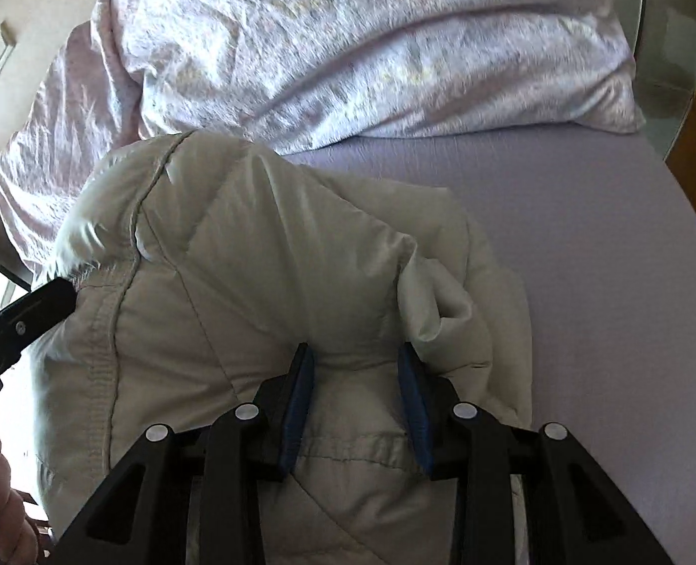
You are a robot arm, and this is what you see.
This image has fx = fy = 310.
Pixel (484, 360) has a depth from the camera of 100 millimeters.
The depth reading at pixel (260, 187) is 105 millimeters.
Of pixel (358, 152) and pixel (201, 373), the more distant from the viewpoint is pixel (358, 152).
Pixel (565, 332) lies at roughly 150 millimeters from the camera.
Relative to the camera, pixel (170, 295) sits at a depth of 95 millimeters.
